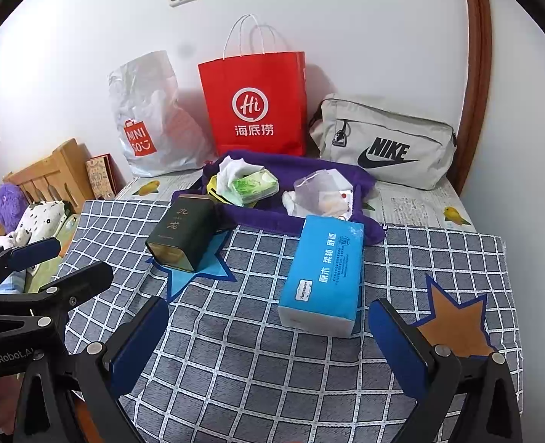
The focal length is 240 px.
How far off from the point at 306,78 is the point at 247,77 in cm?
18.2

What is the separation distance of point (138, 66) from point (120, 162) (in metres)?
0.562

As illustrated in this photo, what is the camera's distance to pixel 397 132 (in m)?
0.441

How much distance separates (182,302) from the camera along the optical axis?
30.5 cm

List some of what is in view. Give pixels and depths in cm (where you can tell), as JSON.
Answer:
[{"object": "grey Nike pouch", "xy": [381, 143], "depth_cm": 45.5}, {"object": "blue tissue pack", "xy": [322, 273], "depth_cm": 26.5}, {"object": "purple cloth tray", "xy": [302, 222]}, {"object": "green tissue packet", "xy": [254, 185], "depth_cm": 41.9}, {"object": "clear plastic pouch", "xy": [317, 192]}, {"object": "dark green tin", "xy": [182, 237], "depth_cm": 32.6}]

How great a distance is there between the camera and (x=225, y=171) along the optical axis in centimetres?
45.3

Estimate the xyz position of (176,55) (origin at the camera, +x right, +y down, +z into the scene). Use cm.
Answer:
(-27.6, -49.1, 51.6)

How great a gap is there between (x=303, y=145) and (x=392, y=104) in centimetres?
24.6

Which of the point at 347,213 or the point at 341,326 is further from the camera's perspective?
the point at 347,213

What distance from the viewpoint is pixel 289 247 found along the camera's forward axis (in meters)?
0.379

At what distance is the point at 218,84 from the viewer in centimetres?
46.7

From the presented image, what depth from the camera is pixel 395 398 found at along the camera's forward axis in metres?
0.178

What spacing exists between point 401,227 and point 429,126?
274 mm

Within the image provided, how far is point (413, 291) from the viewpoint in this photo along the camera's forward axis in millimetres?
292

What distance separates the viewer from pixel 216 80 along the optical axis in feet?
1.509

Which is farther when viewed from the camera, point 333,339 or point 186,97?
point 186,97

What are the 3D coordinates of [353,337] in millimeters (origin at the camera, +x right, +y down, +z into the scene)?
(101, 142, 252)

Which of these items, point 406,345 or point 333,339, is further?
point 333,339
